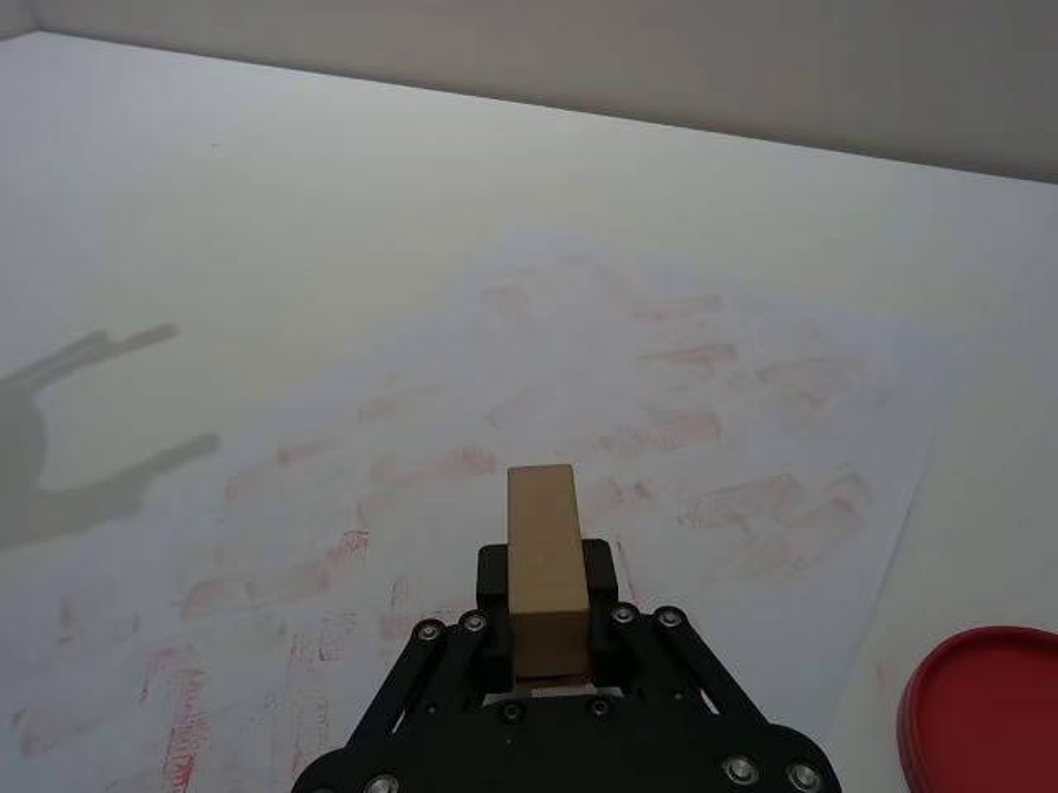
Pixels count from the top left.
[INFO] the small light-tan wooden rectangular stamp breadth: 1.9 centimeters
[INFO] approx. length of the small light-tan wooden rectangular stamp: 5.4 centimeters
